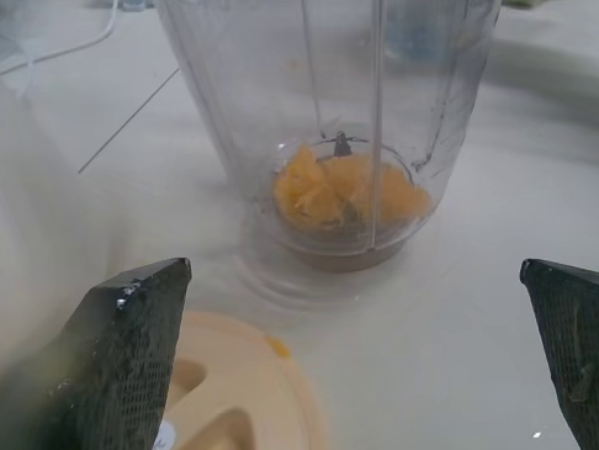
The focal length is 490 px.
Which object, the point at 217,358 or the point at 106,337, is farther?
the point at 217,358

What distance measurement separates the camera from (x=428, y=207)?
22.6cm

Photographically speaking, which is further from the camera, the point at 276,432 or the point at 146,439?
the point at 276,432

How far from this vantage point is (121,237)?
0.267m

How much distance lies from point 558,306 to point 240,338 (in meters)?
0.128

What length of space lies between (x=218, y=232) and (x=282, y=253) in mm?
39

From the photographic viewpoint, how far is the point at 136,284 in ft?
0.248

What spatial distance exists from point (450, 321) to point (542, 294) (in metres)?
0.124

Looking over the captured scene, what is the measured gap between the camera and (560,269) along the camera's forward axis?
0.285 feet

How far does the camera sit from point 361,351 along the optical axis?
0.205m

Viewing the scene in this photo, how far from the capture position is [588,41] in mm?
362

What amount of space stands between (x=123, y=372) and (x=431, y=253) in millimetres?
192

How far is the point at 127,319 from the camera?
69 millimetres

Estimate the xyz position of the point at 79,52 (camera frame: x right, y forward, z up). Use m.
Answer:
(-0.188, 0.420, 0.148)

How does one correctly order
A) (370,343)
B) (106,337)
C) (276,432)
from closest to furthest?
(106,337) < (276,432) < (370,343)

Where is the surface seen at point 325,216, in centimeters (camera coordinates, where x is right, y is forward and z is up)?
(1.1, 19.8, 0.4)

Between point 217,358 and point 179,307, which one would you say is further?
point 217,358

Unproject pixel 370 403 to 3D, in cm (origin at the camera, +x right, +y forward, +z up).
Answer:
(2.8, 18.8, -7.0)

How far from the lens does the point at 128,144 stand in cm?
32.3

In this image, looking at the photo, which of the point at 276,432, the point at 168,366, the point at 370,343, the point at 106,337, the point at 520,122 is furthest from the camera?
the point at 520,122

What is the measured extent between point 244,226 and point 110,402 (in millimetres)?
201

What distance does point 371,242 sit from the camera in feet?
0.679

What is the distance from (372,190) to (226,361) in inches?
3.36
